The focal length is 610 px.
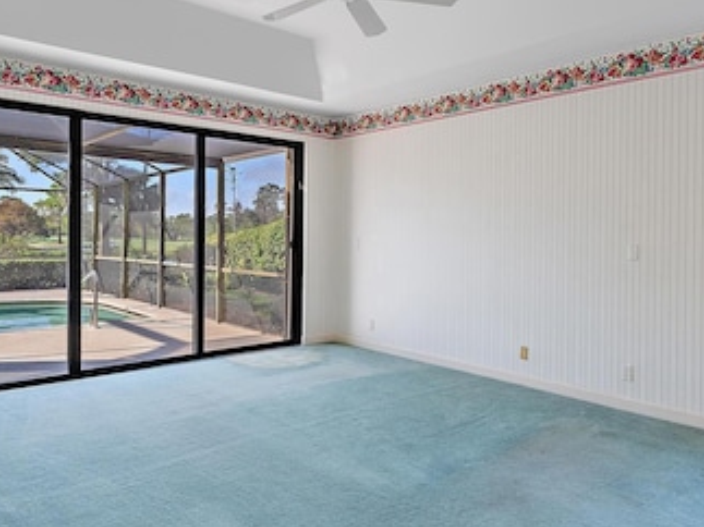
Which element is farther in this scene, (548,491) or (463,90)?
(463,90)

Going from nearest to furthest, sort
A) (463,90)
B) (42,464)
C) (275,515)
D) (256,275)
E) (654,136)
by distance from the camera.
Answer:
(275,515), (42,464), (654,136), (463,90), (256,275)

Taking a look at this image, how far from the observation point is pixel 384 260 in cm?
642

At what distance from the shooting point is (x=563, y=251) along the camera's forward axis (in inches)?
185

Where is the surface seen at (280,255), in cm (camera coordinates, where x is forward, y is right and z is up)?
(673, -76, 10)

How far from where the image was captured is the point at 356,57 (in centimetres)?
514

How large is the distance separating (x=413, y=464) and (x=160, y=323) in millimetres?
3719

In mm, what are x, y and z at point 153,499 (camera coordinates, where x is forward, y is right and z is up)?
(2978, -915, -1100)

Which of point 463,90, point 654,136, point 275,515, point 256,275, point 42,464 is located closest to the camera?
point 275,515

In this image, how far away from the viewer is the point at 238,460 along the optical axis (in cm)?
344

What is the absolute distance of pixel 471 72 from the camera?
4.95m

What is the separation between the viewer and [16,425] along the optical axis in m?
4.08

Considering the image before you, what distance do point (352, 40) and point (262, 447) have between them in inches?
128

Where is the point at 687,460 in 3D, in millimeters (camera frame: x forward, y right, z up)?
(3355, 1900, -1108)

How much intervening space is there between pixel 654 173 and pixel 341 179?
3600mm

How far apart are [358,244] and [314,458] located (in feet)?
11.6

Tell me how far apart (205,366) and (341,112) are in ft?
9.63

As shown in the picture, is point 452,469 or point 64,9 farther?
point 64,9

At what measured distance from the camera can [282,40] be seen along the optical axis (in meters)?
5.17

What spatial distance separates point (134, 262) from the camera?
5939 millimetres

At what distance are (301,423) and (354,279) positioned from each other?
2.89 m

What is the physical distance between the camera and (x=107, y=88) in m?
5.31

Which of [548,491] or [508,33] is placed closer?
[548,491]
